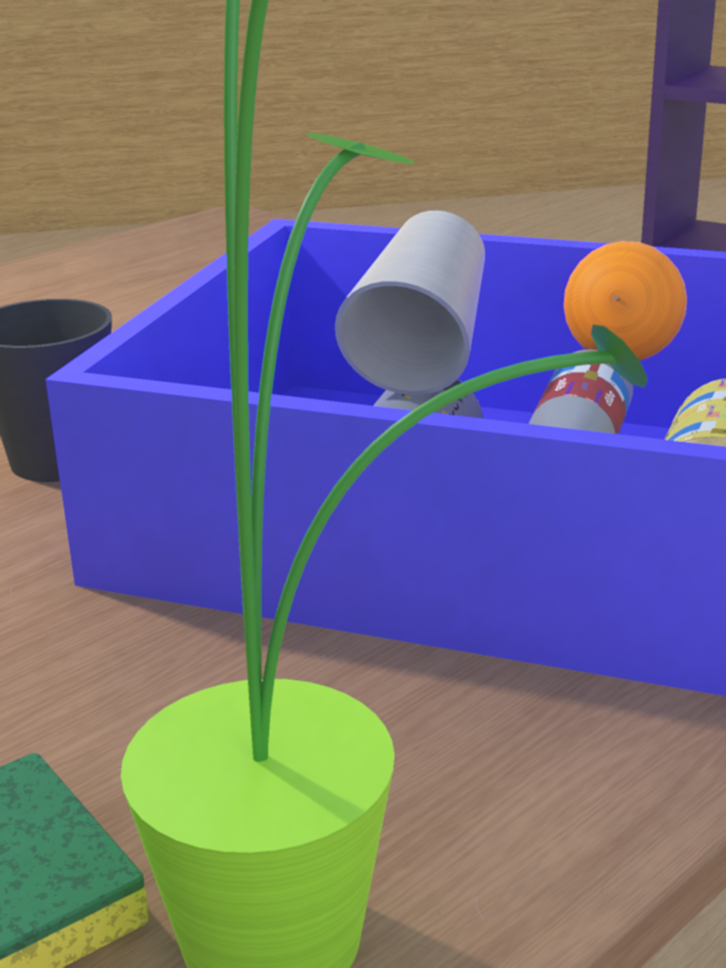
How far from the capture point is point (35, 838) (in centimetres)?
51.1

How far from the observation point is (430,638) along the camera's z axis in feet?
2.17

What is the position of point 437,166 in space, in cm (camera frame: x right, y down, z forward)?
(22.2, -94.9, 401.5)

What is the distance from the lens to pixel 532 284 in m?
0.87

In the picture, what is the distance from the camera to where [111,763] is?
1.930ft

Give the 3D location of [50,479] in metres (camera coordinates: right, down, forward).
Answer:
(-0.195, -0.003, 0.837)

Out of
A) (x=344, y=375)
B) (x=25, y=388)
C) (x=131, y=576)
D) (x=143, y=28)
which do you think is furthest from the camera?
(x=143, y=28)

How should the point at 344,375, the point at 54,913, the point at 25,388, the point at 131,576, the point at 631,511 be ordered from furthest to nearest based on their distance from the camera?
the point at 344,375, the point at 25,388, the point at 131,576, the point at 631,511, the point at 54,913

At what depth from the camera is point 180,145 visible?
3832 mm

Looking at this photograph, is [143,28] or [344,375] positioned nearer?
[344,375]

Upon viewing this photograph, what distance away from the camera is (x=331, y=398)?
0.94 m

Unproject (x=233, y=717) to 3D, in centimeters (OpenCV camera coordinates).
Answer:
(-4.6, 8.3, 47.8)

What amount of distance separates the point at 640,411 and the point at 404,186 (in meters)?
3.25

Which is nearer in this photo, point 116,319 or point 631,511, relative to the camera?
point 631,511

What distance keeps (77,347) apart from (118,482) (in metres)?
0.14

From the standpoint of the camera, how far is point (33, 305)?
0.86 metres

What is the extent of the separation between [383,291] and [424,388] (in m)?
0.07

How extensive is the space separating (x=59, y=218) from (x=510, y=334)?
318.9 cm

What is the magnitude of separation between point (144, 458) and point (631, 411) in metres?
0.36

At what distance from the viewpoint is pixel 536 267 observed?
0.86 m

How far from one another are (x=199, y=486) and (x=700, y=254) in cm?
36.0

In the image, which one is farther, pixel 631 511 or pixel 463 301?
pixel 463 301

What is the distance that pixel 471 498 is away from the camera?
2.035 feet
